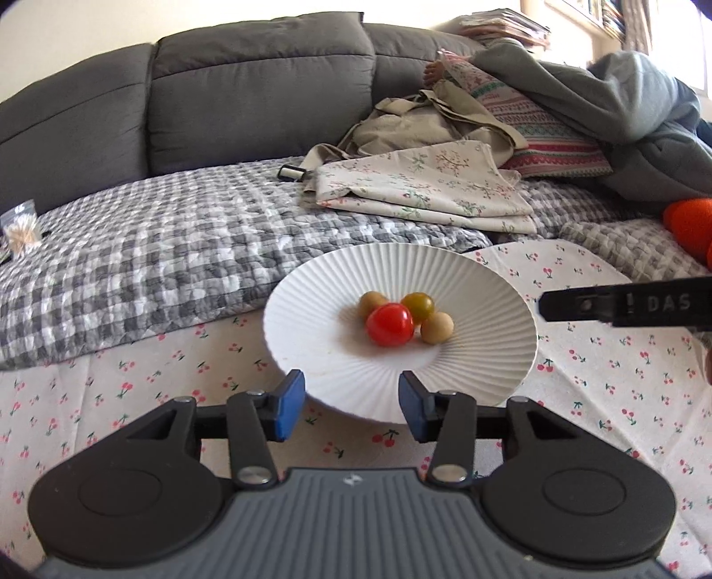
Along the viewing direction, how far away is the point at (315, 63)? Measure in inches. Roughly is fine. Roughly 26 in.
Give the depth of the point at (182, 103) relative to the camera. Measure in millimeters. That's 614 mm.
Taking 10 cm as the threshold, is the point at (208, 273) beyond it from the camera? yes
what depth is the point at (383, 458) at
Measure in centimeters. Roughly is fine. Its depth is about 19 cm.
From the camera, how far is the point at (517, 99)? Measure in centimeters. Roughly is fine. The depth is 53 cm.
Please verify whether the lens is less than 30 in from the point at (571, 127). yes
